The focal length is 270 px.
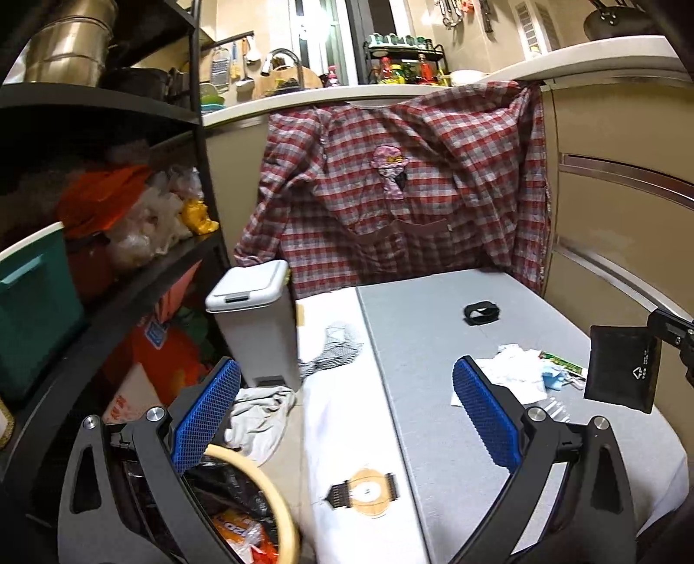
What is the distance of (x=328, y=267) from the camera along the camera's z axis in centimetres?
81.3

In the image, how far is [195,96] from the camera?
1.798 ft

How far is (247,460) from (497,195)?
66.7 centimetres

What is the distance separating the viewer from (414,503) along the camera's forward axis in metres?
0.190

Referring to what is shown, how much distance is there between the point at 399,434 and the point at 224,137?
0.830 metres

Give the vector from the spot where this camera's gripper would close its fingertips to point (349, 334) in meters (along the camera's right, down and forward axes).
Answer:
(0.003, 0.056, 0.331)

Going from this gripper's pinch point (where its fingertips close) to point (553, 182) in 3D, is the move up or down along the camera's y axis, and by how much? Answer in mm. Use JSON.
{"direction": "up", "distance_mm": 244}

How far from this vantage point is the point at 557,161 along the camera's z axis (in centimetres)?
37.7

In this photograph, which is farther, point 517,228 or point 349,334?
point 517,228

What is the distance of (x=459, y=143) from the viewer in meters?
0.497

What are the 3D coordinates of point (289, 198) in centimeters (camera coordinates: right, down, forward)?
(-16.2, -23.5, 70.8)

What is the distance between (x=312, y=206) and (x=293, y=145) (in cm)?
18.5

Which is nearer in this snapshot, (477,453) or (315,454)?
(477,453)

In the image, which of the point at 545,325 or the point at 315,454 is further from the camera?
the point at 545,325

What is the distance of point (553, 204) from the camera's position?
0.423 m

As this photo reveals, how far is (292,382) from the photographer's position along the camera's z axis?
73.1cm

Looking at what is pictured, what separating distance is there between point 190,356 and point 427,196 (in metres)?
0.726

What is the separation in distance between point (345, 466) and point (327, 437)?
5.1 centimetres

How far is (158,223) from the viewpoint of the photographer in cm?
57.0

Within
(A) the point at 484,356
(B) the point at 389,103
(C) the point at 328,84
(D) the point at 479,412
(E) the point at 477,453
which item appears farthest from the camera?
(C) the point at 328,84

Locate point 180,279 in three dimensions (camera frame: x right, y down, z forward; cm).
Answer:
(-39.8, -0.8, 54.5)

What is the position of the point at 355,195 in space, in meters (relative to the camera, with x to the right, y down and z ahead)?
(0.020, -0.246, 0.730)

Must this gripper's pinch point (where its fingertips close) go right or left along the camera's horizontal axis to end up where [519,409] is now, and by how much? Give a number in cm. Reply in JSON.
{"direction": "right", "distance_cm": 5.7}

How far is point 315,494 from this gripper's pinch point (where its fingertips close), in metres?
0.225

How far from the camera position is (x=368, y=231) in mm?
751

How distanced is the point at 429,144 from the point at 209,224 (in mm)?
640

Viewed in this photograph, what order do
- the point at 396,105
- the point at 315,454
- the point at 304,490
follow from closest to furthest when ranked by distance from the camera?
the point at 315,454 → the point at 304,490 → the point at 396,105
